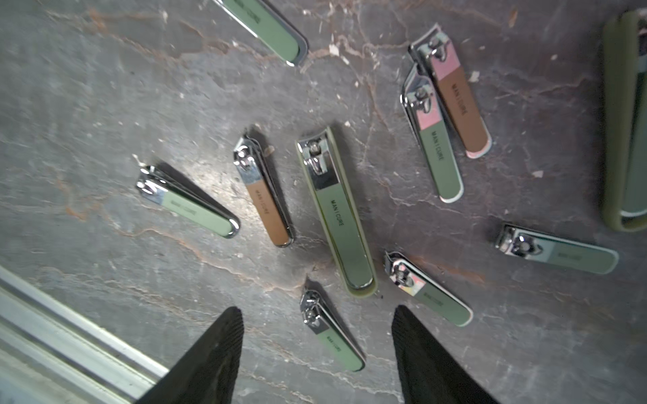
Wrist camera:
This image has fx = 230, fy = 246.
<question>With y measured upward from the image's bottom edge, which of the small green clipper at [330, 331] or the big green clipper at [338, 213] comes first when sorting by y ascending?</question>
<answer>The small green clipper.</answer>
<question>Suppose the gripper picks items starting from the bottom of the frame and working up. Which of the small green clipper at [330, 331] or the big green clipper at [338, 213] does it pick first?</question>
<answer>The small green clipper.</answer>
